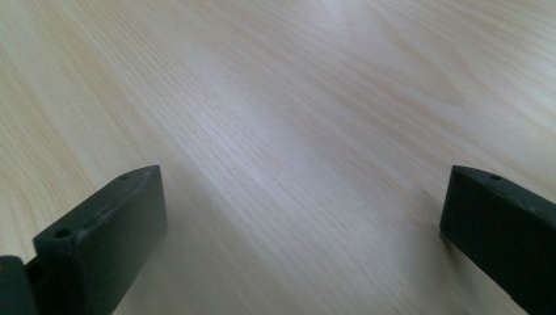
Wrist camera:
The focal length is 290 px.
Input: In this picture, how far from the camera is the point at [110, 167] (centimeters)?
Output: approx. 10.6 cm
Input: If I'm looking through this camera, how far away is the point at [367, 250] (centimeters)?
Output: approx. 9.5 cm
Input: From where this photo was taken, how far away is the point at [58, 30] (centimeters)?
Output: approx. 14.0 cm
